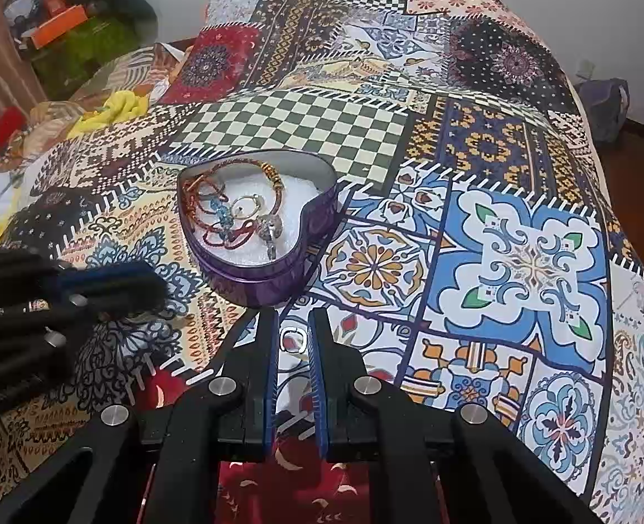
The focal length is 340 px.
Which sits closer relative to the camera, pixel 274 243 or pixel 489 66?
pixel 274 243

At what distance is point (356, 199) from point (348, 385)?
0.172m

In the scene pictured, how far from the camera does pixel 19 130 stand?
2.302ft

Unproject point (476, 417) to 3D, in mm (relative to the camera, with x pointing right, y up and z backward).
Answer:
(36, -36, -68)

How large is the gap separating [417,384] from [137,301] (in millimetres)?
133

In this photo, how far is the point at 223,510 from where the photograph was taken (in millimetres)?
107

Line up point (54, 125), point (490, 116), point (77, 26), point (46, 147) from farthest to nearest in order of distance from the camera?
1. point (77, 26)
2. point (54, 125)
3. point (46, 147)
4. point (490, 116)

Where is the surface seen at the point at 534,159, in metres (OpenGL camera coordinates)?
(0.189, 0.084, -0.250)

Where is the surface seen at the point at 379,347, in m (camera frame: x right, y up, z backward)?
(0.028, -0.042, -0.164)

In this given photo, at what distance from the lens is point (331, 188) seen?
0.196 m

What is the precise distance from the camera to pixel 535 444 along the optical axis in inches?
4.90

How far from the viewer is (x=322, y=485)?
4.43 inches

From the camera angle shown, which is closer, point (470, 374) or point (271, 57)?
point (470, 374)

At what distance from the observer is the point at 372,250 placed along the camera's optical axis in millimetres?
207

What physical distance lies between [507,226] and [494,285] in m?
0.054

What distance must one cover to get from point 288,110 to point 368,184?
0.115 metres

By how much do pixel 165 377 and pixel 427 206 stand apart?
0.193 meters

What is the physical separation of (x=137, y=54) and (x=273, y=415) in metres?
1.265

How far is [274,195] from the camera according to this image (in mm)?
206

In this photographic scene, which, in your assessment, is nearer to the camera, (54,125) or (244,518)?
(244,518)

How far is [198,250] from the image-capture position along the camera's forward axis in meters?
0.169

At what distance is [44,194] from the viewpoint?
0.276 meters

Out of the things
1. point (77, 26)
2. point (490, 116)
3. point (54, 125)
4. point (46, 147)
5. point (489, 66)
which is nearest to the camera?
point (490, 116)
